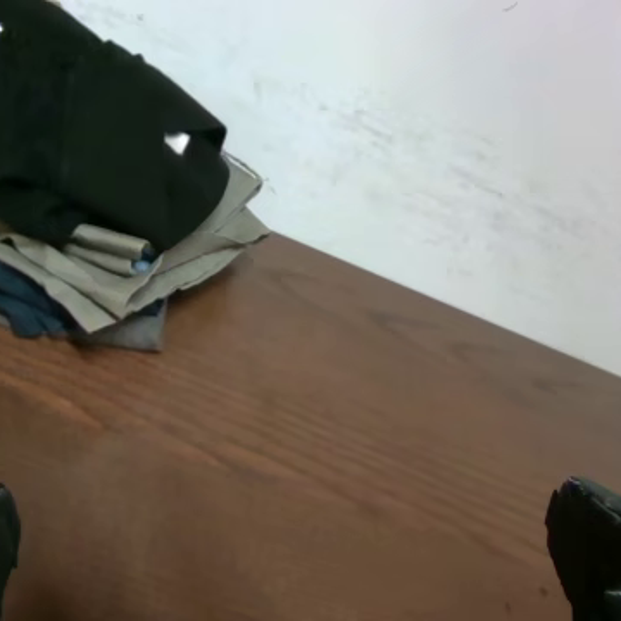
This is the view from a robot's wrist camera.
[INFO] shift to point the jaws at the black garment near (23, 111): left: 15.4 cm; up: 3.4 cm
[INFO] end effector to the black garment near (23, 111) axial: 27.5 cm
